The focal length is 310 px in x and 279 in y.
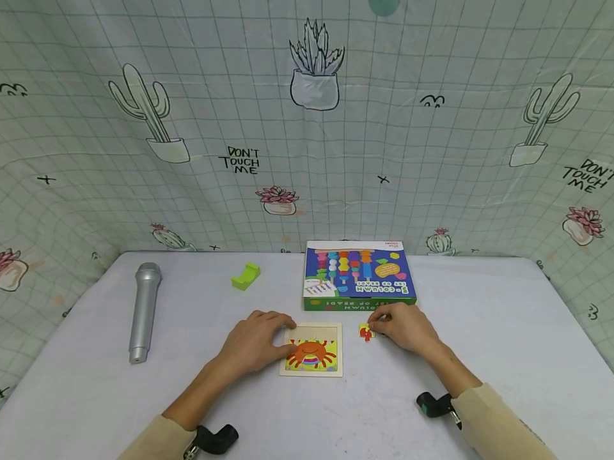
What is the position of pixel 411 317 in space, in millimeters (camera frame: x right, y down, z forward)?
(178, 166, 521)

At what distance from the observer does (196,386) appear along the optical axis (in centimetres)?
44.1

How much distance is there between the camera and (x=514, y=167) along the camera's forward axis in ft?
1.76

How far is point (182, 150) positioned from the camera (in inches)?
20.93

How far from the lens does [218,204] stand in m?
0.63

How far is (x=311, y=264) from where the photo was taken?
663 mm

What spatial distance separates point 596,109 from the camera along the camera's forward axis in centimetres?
43.6

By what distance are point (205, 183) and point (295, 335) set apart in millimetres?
358

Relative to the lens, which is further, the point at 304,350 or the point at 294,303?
the point at 294,303

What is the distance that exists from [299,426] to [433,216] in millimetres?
483

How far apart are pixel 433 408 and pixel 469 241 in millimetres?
399

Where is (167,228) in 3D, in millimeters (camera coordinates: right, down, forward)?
(-296, -3, 689)

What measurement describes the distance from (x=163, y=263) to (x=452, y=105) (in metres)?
0.67

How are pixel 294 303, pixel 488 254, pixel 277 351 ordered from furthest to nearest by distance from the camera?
pixel 488 254 > pixel 294 303 > pixel 277 351

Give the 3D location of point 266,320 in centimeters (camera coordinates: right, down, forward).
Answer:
(-6.8, 17.4, 54.4)

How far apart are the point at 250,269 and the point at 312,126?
363 millimetres

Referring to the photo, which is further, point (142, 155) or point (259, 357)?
point (142, 155)

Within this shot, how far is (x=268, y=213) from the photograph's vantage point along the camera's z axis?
0.66 meters

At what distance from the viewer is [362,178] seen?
22.89 inches

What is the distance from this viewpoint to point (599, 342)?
1.765 feet

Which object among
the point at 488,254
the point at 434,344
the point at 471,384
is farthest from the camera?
the point at 488,254

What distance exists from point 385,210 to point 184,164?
0.39 metres

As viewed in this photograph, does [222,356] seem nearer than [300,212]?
Yes
